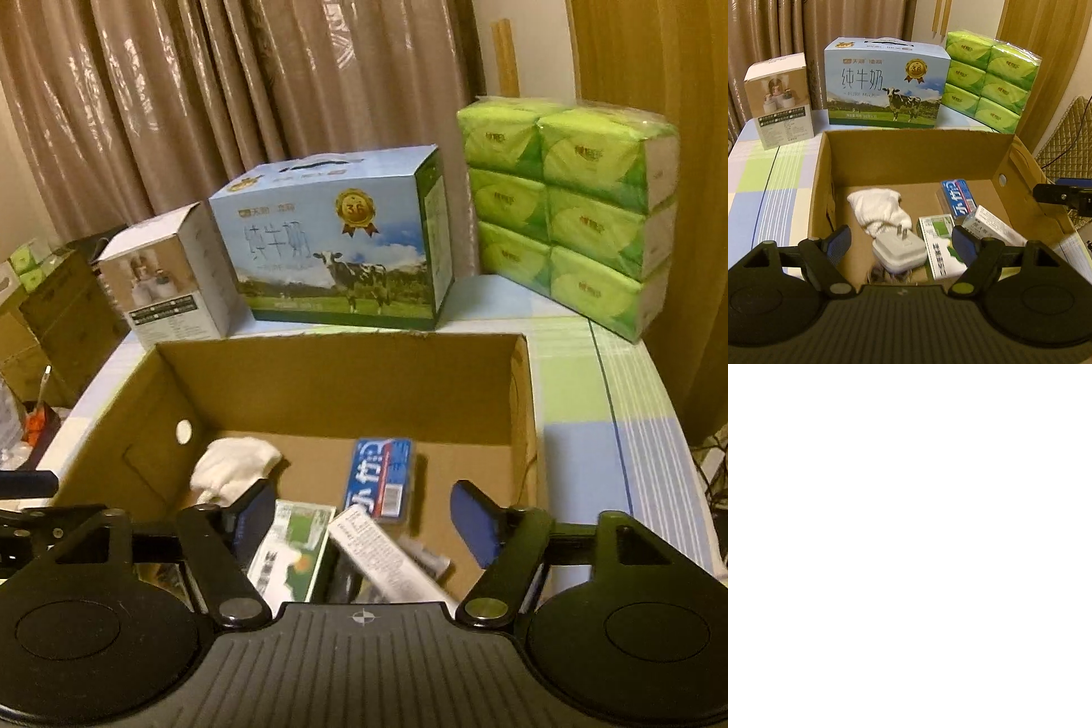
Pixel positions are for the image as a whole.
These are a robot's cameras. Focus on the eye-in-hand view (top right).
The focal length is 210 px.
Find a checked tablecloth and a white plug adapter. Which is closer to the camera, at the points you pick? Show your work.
Checked tablecloth: at (768, 179), depth ≈ 37.1 cm
White plug adapter: at (899, 251), depth ≈ 26.0 cm
Compare the depths: 26.0 < 37.1
Answer: white plug adapter
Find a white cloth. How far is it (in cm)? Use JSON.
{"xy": [880, 207], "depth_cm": 31.0}
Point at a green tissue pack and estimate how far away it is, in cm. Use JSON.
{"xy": [992, 78], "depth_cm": 49.2}
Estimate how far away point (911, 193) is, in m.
0.39
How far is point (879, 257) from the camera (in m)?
0.27
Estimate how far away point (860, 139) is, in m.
0.31
